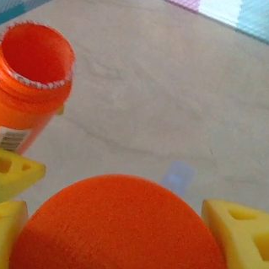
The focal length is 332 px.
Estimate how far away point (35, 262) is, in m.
0.07
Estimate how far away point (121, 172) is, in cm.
42.8
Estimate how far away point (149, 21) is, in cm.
67.1
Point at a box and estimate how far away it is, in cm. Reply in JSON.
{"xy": [177, 174], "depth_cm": 41.7}
